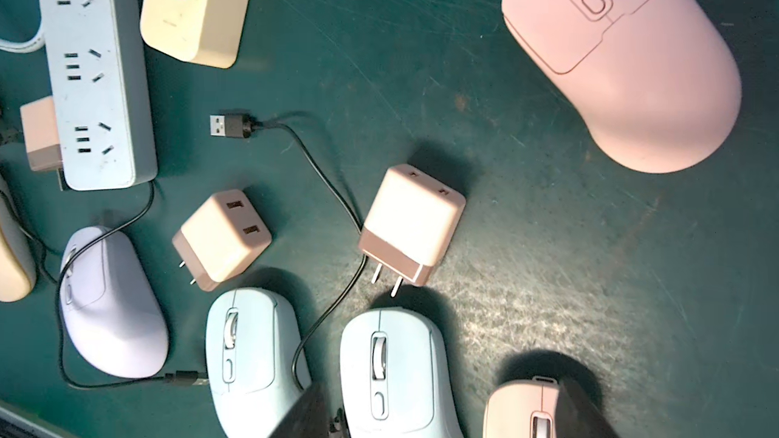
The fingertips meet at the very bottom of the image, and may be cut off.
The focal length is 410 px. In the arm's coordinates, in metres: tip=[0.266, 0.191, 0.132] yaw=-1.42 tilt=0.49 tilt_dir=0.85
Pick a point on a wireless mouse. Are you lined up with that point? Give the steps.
Wireless mouse: pixel (624, 40)
Going straight down, the gripper lands at: (522, 266)
Gap right in the image ≈ 0.041 m
Gap up in the image ≈ 0.096 m
Image right, in the arm's axes = (cos(yaw), sin(yaw)) = (cos(-1.42), sin(-1.42)) = (0.150, -0.989)
Image up, in the arm's axes = (-sin(yaw), cos(yaw)) = (0.989, 0.150)
Move = gap right × image right + gap up × image up = 0.041 × (0.150, -0.989) + 0.096 × (0.989, 0.150) = (0.101, -0.026) m
Goal = tip + move = (0.266, 0.191) + (0.101, -0.026) = (0.367, 0.165) m
Length of the move = √(0.101² + (-0.026)²) = 0.104 m
Lined up (within 0.02 m)? 0.104 ≥ 0.02, so no
